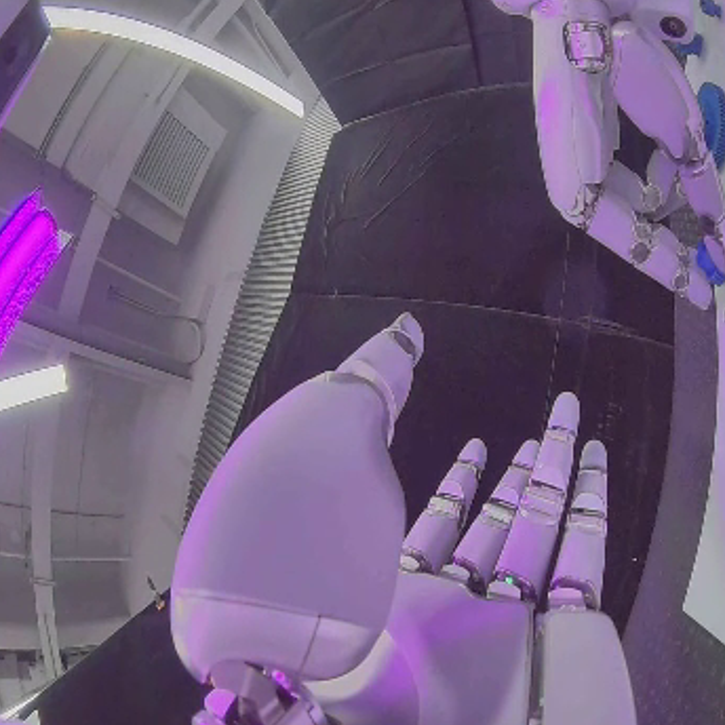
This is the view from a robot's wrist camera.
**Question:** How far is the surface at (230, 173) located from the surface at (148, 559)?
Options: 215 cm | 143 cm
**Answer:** 215 cm

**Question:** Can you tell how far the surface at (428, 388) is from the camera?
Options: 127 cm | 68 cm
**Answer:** 68 cm

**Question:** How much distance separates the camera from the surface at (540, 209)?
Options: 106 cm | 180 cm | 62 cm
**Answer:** 62 cm

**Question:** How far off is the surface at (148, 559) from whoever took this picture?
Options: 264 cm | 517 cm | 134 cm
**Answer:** 134 cm

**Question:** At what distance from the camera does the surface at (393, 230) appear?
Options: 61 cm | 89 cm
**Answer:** 89 cm

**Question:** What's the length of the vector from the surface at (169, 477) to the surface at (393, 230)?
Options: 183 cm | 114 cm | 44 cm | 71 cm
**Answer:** 183 cm

